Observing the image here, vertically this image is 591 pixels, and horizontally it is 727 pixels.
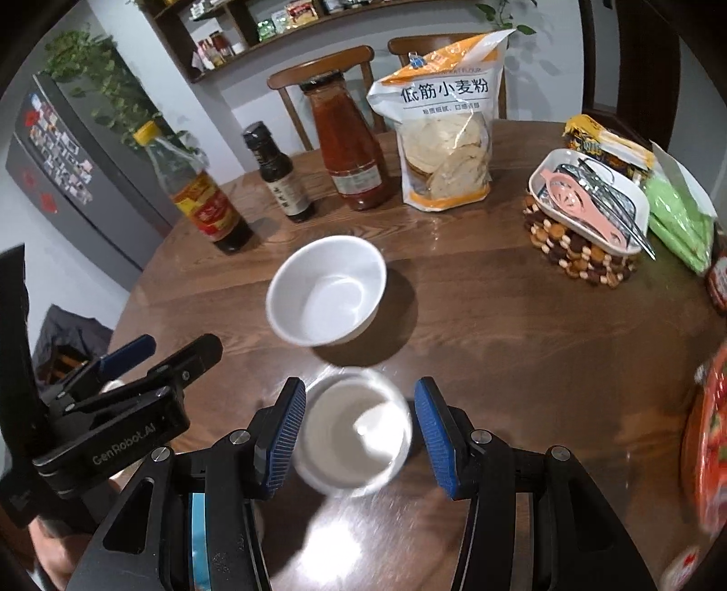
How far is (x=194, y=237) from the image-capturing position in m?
0.475

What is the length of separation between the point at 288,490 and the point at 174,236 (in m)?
0.585

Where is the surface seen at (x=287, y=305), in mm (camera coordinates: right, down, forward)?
(-73, -5, 269)

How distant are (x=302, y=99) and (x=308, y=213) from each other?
94.7cm

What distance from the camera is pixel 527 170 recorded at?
0.309 meters

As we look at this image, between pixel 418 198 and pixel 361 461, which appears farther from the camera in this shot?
pixel 418 198

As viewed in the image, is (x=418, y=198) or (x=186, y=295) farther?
(x=186, y=295)

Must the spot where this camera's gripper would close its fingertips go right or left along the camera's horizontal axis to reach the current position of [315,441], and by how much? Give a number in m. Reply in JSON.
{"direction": "left", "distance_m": 0.034}

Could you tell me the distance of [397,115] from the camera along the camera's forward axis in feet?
0.725

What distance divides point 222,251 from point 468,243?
14.06 inches

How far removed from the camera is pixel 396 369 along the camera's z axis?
23.7cm

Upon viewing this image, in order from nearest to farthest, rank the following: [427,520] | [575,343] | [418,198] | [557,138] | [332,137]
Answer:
[427,520] < [575,343] < [332,137] < [418,198] < [557,138]

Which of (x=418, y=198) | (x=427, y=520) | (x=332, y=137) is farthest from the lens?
(x=418, y=198)

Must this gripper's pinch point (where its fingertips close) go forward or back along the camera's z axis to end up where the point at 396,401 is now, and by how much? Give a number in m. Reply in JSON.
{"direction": "forward", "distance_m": 0.035}

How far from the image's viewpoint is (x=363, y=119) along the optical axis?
0.256 meters

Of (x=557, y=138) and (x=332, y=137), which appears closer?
(x=332, y=137)

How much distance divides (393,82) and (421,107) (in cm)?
3.7

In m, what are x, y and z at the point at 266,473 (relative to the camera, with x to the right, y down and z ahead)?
(-0.027, 0.046, 0.066)

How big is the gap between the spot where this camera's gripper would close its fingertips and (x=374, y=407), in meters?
0.098

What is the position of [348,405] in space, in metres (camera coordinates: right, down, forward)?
(-0.010, 0.076, 0.216)

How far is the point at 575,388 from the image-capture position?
0.579 feet

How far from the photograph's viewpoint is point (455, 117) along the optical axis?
8.49 inches

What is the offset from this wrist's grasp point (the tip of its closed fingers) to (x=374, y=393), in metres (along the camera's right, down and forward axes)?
(0.009, 0.026, 0.074)

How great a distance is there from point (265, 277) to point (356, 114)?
226 millimetres

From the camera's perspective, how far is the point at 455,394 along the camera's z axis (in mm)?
210

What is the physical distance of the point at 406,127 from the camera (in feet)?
0.748

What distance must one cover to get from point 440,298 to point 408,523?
0.202 metres
